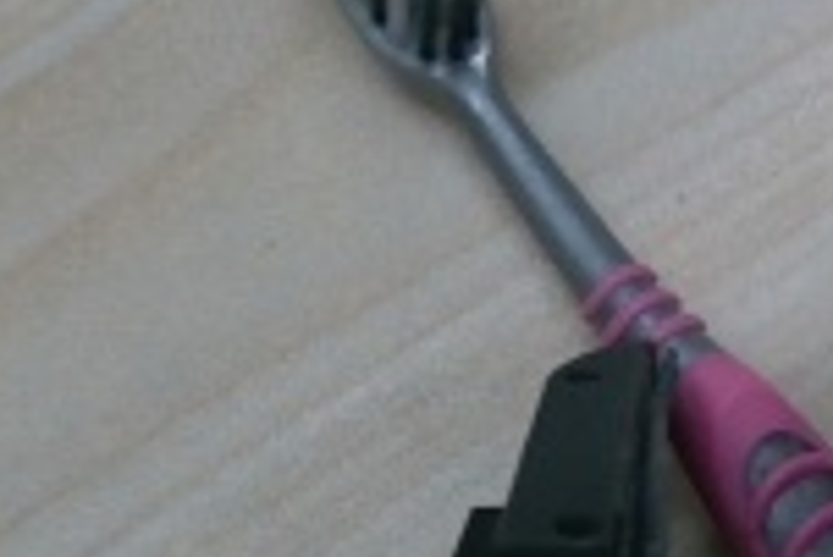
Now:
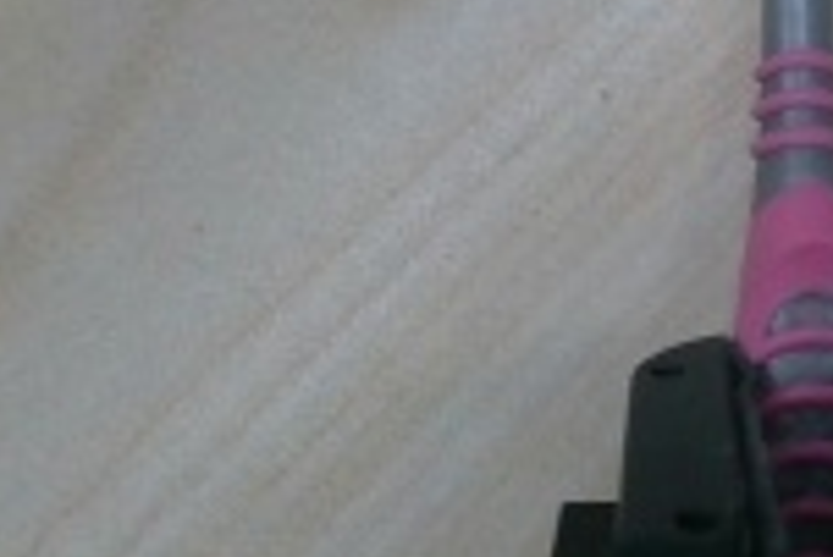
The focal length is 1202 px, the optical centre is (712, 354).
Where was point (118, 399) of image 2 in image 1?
[146, 393]
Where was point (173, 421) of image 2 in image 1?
[194, 424]
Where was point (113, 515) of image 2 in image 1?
[105, 507]
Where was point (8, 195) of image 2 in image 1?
[98, 184]
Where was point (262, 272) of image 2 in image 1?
[321, 298]
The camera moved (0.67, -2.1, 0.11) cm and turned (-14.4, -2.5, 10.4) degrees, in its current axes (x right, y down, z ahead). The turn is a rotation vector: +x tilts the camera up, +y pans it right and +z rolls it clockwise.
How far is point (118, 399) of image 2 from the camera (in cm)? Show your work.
Same point in image 1: (146, 393)
Lens distortion: small
With the camera's turn undone = (146, 393) rotated by (14.4, 2.5, -10.4) degrees = (191, 188)
Disparity in y = 188 − 399 = -211 px
Pixels from centre = 188 − 354 = -166 px
Depth = (focal length × move down − pixels from centre × move ahead) ÷ disparity = (1202 × (-2.1) − (-166) × 0.11) ÷ (-211) = (-2524.2 − (-18.26)) ÷ (-211) = -2505.94 ÷ (-211) = 11.9 cm
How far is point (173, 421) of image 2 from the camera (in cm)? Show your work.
Same point in image 1: (194, 424)
Lens distortion: small
With the camera's turn undone = (194, 424) rotated by (14.4, 2.5, -10.4) degrees = (245, 210)
Disparity in y = 210 − 421 = -211 px
Pixels from centre = 210 − 354 = -144 px
Depth = (focal length × move down − pixels from centre × move ahead) ÷ disparity = (1202 × (-2.1) − (-144) × 0.11) ÷ (-211) = (-2524.2 − (-15.84)) ÷ (-211) = -2508.36 ÷ (-211) = 11.9 cm
